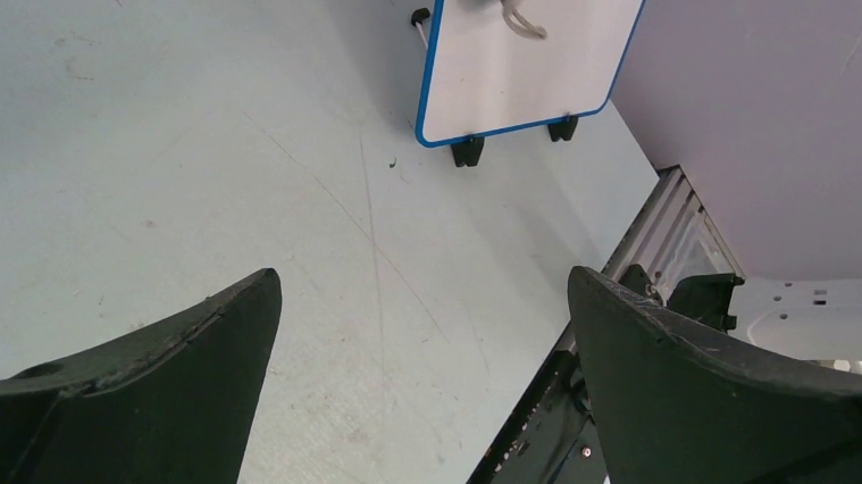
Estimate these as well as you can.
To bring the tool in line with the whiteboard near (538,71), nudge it right.
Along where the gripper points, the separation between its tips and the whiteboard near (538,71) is 343 mm.
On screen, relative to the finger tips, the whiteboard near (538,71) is higher.
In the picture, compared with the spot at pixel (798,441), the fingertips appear higher.
